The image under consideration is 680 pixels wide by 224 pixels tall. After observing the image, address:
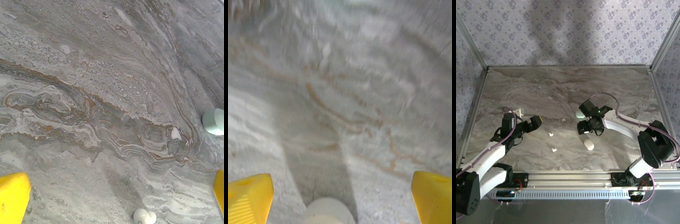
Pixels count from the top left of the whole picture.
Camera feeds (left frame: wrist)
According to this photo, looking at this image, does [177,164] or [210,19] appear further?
[210,19]

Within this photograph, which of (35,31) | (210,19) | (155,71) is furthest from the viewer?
(210,19)

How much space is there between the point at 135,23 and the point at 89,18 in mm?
79

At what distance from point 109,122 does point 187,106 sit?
154 mm

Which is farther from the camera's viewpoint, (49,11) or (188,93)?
(188,93)

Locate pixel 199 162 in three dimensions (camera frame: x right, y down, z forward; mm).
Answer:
(131, 76, 270)

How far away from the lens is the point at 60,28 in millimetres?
194

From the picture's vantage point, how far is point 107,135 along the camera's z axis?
0.193 metres

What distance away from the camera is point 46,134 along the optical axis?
15.9 cm

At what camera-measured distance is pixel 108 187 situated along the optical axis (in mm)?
179

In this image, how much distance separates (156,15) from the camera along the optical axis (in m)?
0.307

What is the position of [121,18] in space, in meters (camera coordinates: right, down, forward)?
(0.013, -0.129, 0.253)

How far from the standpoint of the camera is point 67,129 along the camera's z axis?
170mm

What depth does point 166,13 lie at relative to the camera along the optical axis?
12.87 inches

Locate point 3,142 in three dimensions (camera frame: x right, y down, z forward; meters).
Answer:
(-0.081, 0.023, 0.140)

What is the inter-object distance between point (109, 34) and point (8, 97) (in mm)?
144

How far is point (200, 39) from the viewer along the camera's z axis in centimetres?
38.1

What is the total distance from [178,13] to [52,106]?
319mm

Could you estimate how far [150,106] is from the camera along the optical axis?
24.1 centimetres

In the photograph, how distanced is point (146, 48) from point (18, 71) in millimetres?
179

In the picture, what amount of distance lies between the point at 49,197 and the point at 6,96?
8.8 cm

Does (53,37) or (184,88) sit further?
(184,88)

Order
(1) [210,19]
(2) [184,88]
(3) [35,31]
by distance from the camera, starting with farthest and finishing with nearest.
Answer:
(1) [210,19] > (2) [184,88] > (3) [35,31]
